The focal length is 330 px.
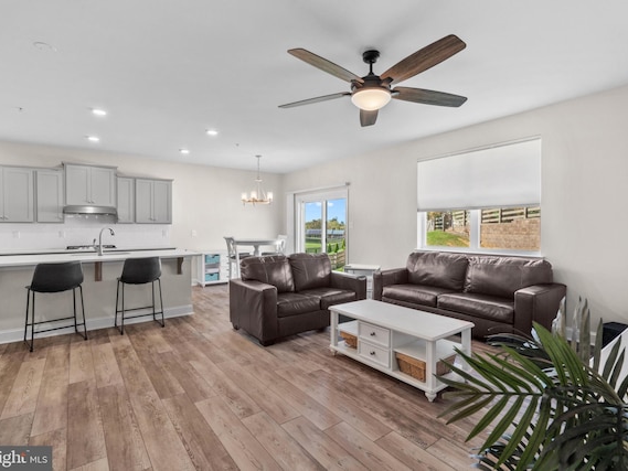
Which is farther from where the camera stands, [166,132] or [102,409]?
[166,132]

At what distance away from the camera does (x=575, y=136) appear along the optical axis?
348 centimetres

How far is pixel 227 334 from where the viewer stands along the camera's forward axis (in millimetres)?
3924

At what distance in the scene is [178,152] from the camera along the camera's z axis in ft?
20.4

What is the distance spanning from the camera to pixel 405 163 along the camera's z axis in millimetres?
5366

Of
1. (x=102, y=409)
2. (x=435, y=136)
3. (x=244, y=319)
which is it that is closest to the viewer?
(x=102, y=409)

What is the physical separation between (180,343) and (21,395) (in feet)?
4.32

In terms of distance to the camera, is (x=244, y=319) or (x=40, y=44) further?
(x=244, y=319)

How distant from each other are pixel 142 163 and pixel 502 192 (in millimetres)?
6438

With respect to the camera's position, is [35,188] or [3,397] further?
[35,188]

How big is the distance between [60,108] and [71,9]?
2.29 meters

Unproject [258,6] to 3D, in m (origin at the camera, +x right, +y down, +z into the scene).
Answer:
(-0.35, -1.47, 2.11)

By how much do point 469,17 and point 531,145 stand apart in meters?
2.41

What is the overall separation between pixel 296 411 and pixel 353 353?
0.89m

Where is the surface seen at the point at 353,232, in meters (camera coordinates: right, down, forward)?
(0.79, -0.07, 6.38)

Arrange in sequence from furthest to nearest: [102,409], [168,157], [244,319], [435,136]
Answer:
[168,157] > [435,136] > [244,319] > [102,409]

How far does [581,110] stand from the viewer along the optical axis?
3.43 meters

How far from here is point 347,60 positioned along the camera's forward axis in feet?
9.06

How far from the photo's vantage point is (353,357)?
2.96 meters

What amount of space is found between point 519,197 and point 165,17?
162 inches

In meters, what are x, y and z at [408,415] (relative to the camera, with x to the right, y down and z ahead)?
(0.65, 1.22, 2.19)

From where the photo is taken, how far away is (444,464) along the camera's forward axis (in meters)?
1.72

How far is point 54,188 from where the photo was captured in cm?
572
